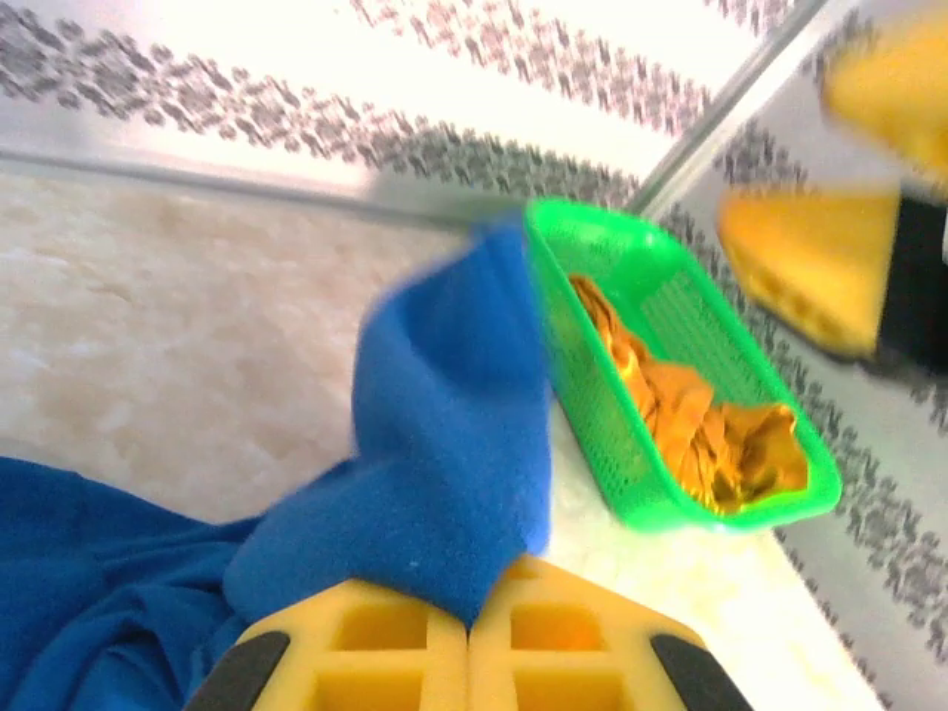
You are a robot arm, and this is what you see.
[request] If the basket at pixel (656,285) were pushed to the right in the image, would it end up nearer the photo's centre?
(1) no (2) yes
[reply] 1
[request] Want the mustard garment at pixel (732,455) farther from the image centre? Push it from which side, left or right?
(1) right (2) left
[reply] 2
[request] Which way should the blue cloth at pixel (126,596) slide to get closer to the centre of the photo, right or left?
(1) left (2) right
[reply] 2
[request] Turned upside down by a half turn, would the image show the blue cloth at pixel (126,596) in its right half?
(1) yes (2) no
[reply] 1
